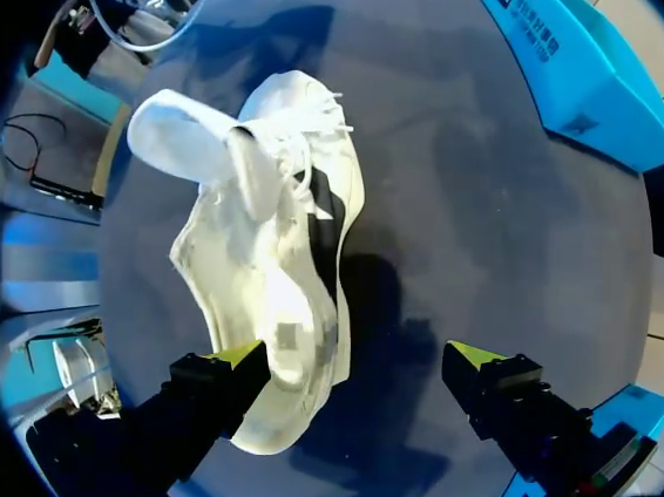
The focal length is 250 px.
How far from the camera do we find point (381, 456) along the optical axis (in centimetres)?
19.3

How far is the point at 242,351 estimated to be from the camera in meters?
0.100

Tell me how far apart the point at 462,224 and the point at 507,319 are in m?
0.106

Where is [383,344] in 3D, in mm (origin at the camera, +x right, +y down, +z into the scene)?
(44, 85, 204)

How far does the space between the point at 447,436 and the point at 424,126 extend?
1.081ft

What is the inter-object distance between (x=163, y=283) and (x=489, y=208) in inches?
14.10

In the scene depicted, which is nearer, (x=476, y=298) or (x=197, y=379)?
(x=197, y=379)

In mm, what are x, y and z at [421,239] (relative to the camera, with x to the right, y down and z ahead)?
(78, -8, 206)

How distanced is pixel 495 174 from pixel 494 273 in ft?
0.331

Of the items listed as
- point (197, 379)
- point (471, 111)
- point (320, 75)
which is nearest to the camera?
point (197, 379)

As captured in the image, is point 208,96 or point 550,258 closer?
point 550,258

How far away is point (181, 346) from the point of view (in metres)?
0.230

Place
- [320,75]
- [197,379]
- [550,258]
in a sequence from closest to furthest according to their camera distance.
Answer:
[197,379]
[550,258]
[320,75]

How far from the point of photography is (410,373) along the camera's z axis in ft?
0.651

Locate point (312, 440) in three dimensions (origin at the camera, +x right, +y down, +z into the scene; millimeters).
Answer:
(-26, 203, 204)

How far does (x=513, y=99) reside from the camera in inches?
7.90

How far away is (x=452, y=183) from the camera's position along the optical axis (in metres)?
0.206

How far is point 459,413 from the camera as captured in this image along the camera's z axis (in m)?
0.187

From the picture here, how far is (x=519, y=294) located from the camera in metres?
0.189

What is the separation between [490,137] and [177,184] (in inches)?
13.94

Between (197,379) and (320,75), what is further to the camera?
(320,75)

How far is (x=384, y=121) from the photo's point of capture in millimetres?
219

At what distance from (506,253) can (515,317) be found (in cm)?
6.5
